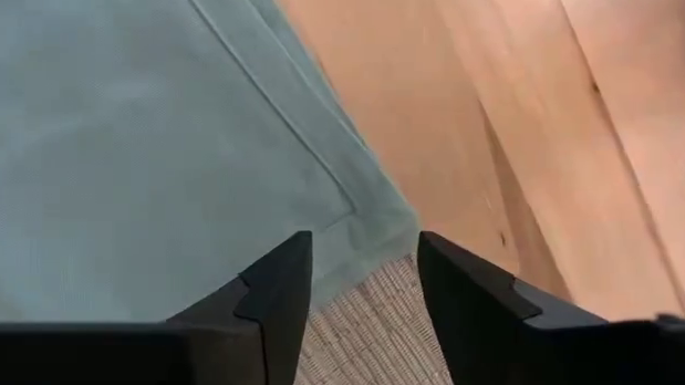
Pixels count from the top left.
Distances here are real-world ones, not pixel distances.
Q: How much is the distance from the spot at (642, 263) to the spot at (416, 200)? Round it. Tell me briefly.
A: Straight line: 4 inches.
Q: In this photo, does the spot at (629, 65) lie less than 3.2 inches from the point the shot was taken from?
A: No
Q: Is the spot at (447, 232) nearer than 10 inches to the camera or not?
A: Yes
